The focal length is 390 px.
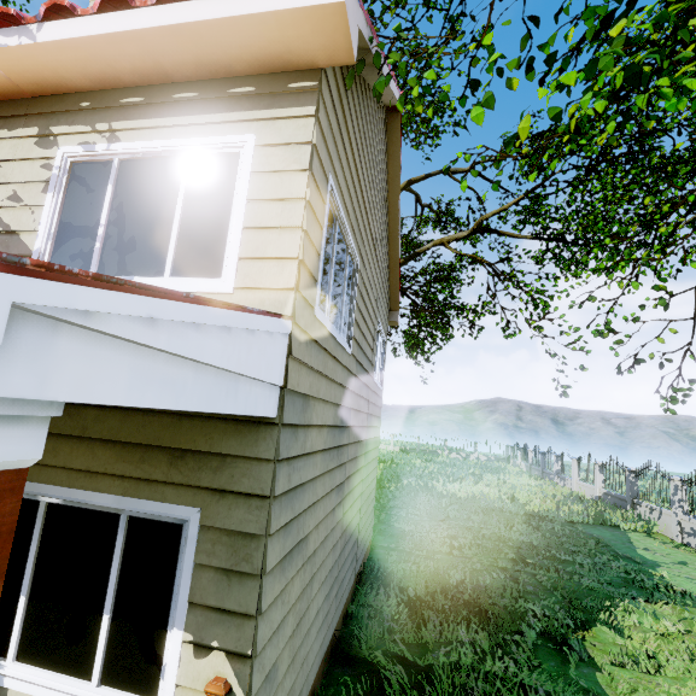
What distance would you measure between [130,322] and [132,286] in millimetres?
120

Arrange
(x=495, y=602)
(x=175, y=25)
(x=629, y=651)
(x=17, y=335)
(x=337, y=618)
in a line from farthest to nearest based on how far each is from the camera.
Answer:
(x=495, y=602) → (x=629, y=651) → (x=337, y=618) → (x=175, y=25) → (x=17, y=335)

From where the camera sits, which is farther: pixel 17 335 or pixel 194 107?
pixel 194 107

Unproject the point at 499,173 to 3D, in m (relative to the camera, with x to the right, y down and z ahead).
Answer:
(2.25, -2.59, 5.84)

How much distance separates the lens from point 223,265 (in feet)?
10.1

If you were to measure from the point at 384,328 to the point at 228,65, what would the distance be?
7.26m

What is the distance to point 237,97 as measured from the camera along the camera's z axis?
3384mm

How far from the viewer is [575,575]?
9169mm

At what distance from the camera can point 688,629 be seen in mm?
7161

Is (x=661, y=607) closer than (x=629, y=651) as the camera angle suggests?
No

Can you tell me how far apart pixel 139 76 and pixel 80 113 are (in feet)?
2.39

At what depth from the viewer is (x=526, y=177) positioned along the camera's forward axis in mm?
26058

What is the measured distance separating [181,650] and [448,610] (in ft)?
18.3

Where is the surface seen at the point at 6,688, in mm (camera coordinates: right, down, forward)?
(-2466, 2456, 2681)

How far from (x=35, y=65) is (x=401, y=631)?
8392mm

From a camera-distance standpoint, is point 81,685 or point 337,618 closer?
point 81,685

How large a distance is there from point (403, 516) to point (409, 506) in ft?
7.02

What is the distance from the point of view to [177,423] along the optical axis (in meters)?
2.86

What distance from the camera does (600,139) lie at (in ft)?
16.9

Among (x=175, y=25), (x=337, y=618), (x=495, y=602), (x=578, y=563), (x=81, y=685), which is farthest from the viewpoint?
(x=578, y=563)

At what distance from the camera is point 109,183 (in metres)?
3.47

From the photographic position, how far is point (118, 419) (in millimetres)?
2953

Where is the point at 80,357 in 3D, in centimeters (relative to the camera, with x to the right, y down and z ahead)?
(-79, 3, 111)
